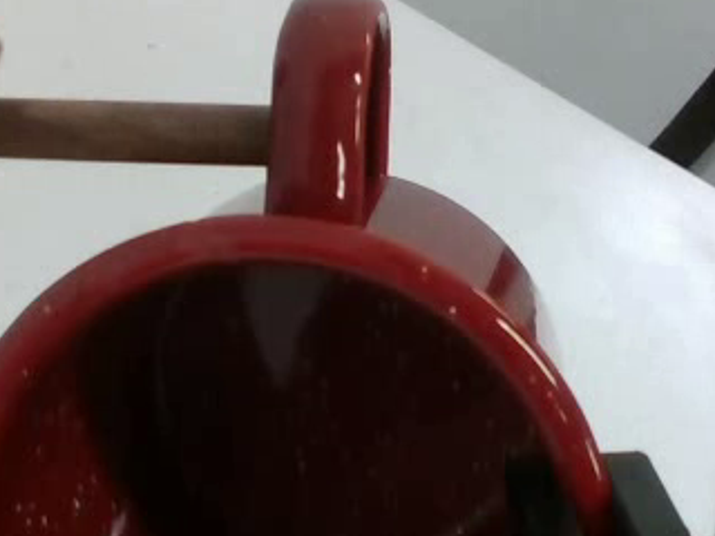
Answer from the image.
Q: If you measured straight from the point at (246, 25) to the red mug located at (253, 485) with a ruler, what would you get? No need to be exact.
A: 46 centimetres
Q: Looking at this photo, what's the depth of the red mug located at (253, 485)? No need to be exact.
A: 25 centimetres
Q: Which object lies further away from the lens, the point at (244, 94) or the point at (63, 137)?
A: The point at (244, 94)
Q: Given 10 centimetres, is the point at (423, 275) nearer the camera than that? Write 1 for yes and 0 for no.
A: 0
Q: Calculate the distance from the point at (445, 72) to the point at (128, 278). No need to be exact.
A: 56 centimetres
Q: Is it the point at (445, 72) or the point at (579, 32) that's closer to the camera?
A: The point at (445, 72)
Q: what depth is the point at (128, 278) at
No need to be exact.
A: 18 centimetres
Q: The point at (246, 25) — depth? No need to be exact.
A: 68 centimetres
